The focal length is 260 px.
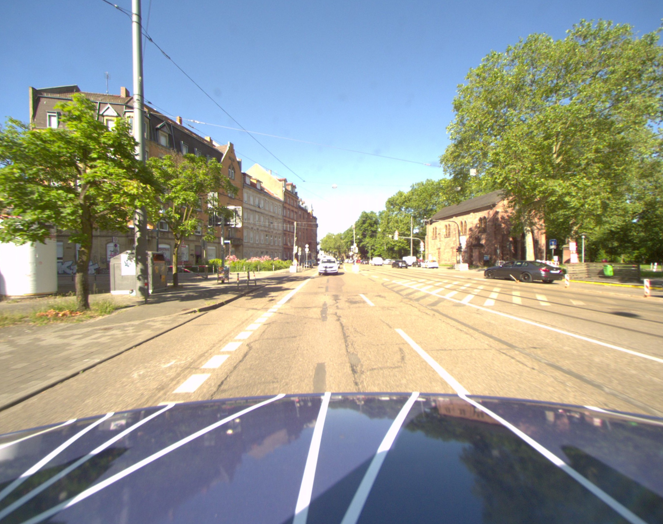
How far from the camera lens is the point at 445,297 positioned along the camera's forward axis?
11.5 meters

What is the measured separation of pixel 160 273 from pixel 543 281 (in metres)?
20.8

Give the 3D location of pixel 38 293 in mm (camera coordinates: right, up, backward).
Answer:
(-10406, -1128, -9079)

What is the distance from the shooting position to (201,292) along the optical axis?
12.5 meters

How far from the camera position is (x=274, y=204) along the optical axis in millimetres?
56071

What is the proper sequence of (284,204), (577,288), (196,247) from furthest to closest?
(284,204)
(196,247)
(577,288)

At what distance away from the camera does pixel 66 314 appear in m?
6.76

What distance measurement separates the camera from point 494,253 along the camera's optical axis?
127ft

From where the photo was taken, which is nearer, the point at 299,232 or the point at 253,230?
the point at 253,230

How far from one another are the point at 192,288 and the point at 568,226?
5973 cm

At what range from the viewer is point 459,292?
1342 centimetres

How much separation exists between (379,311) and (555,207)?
27508mm

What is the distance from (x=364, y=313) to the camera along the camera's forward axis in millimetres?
8365

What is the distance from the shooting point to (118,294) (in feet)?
34.1

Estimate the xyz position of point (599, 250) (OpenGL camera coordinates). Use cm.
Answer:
(7197, 318, -7098)

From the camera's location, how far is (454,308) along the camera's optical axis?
29.9 feet

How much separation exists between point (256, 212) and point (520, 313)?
4713 centimetres

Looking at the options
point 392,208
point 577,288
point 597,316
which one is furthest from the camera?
point 392,208

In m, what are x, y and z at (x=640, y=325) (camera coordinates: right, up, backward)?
(8.02, -1.65, -6.88)

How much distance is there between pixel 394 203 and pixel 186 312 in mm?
74181

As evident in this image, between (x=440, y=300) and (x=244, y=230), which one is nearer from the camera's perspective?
(x=440, y=300)

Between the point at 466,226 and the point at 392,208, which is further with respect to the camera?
the point at 392,208

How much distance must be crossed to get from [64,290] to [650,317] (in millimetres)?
23354
